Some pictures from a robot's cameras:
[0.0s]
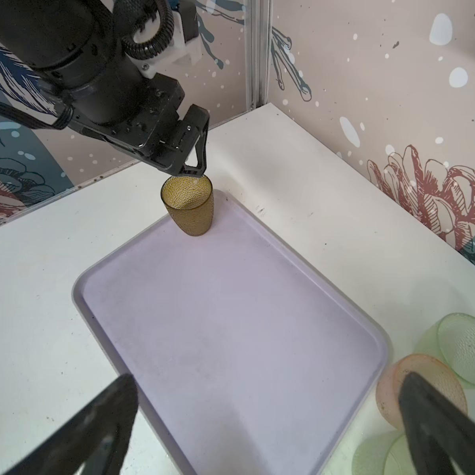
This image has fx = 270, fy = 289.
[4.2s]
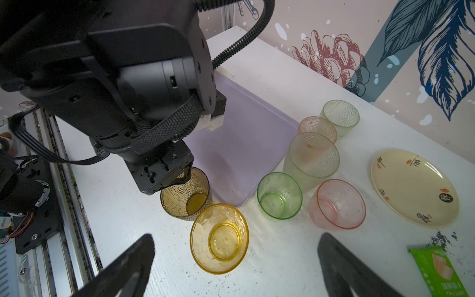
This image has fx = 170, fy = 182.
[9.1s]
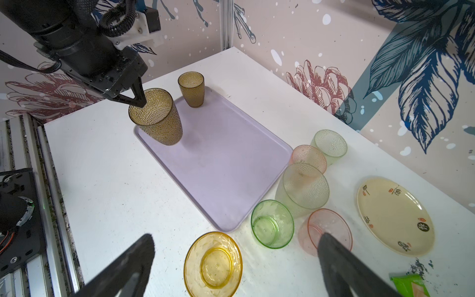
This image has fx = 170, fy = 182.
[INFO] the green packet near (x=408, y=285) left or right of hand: right
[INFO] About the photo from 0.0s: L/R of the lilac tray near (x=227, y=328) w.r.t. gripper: left
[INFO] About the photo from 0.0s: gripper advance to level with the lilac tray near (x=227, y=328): 20.9 centimetres
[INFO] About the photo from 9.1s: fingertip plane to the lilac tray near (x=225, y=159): 30.9 centimetres
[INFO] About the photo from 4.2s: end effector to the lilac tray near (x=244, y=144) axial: 30.9 centimetres
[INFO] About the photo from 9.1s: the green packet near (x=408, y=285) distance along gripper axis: 9.4 centimetres
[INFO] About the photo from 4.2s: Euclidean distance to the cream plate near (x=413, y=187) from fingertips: 45.0 centimetres
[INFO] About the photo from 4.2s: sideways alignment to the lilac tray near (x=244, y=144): 2.3 centimetres to the right
